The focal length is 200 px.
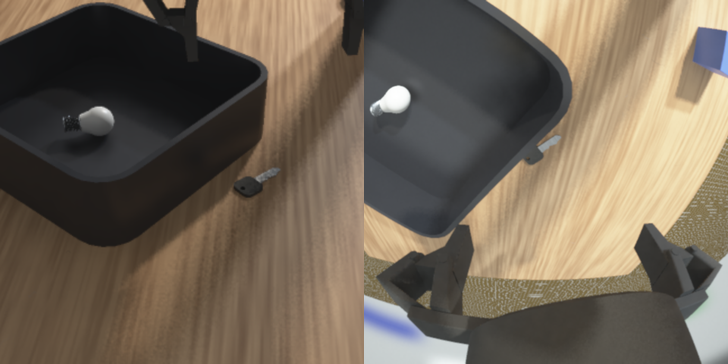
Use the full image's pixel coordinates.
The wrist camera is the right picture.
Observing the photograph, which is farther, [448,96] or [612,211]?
[612,211]

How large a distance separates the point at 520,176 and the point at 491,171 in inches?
2.48

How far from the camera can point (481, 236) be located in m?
0.274

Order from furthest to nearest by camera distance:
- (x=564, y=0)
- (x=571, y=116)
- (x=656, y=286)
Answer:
(x=571, y=116), (x=564, y=0), (x=656, y=286)

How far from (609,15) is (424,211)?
26.2cm

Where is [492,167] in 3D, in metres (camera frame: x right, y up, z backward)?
(-0.043, 0.012, -0.159)

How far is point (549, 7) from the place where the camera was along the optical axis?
11.7 cm

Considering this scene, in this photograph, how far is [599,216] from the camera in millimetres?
271

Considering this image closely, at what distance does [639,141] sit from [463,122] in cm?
17.8

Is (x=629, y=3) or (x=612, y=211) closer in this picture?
(x=629, y=3)

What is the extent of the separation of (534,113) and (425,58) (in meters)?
0.104

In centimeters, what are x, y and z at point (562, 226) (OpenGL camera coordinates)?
(2.4, -6.1, -27.6)

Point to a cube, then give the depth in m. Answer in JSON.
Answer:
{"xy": [710, 57], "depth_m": 0.122}

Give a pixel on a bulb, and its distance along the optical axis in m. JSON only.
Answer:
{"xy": [392, 101], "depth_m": 0.121}

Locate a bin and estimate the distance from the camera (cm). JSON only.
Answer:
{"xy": [447, 116], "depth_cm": 16.0}

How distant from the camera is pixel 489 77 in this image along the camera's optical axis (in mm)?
146

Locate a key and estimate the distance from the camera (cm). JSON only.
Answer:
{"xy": [540, 149], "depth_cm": 19.5}

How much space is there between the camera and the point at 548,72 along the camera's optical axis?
14.9cm

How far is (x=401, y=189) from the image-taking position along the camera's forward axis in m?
0.184

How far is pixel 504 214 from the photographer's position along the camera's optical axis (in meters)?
0.250

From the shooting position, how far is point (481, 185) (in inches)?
6.05
